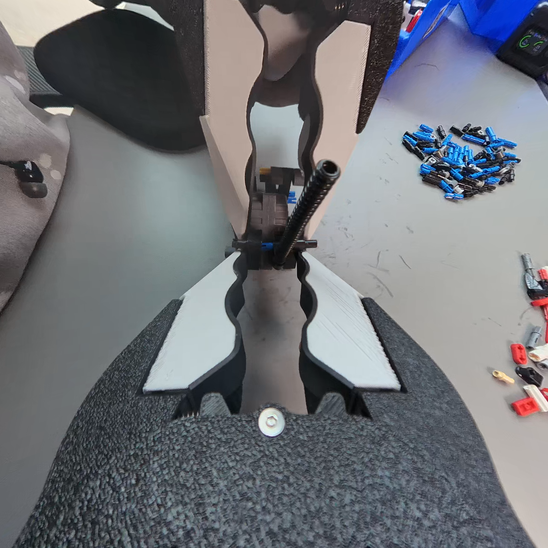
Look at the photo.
Query: Please give distance of the point at [467, 179] from the point at [128, 177]. [mm] Tell me briefly.
Result: Somewhere around 323 mm.
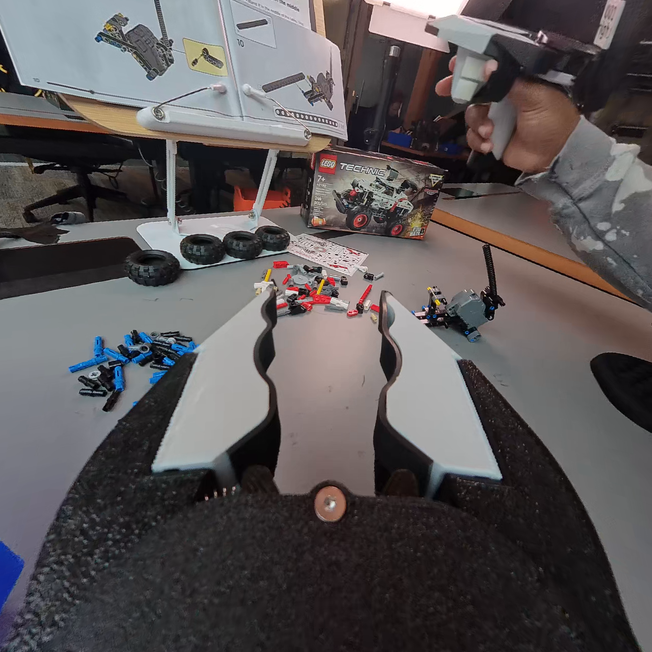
Query: Please give distance of the point at [517, 251] from the point at [470, 112]. [mm] Tell me briefly.
Result: Somewhere around 442 mm.
